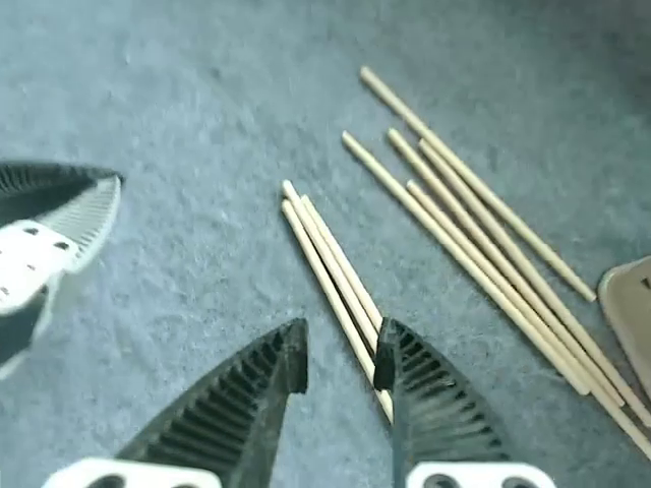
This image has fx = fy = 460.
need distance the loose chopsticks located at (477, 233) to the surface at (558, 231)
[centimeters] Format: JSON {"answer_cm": 5.0}
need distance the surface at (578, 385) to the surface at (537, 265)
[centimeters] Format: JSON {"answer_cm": 6.5}
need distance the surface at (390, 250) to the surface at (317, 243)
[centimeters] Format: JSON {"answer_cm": 4.0}
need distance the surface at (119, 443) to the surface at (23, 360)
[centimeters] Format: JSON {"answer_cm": 6.4}
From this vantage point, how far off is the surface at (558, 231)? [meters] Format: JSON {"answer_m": 0.264}
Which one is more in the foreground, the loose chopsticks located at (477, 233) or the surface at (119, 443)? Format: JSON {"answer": "surface at (119, 443)"}
